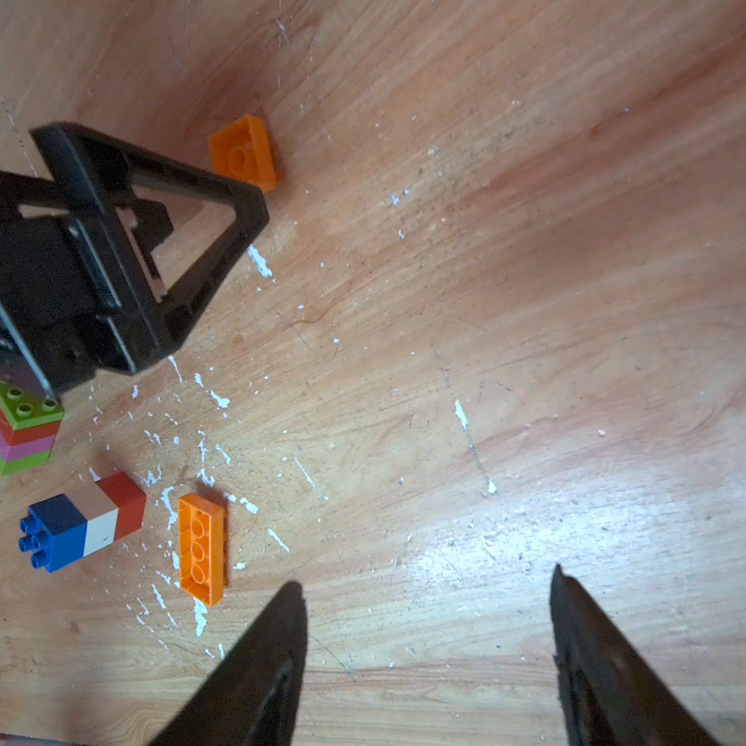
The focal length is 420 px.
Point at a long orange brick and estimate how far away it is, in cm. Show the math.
Location: (200, 547)
Edge pixels: (202, 497), (202, 602)
Size in pixels = 602 - 497 = 105 px
Physical size ≈ 6.9 cm
Distance = focal length * physical size / size in pixels = 420 * 6.9 / 105 = 27.6 cm
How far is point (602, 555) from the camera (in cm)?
17.2
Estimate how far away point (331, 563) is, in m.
0.24
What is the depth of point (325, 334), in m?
0.22
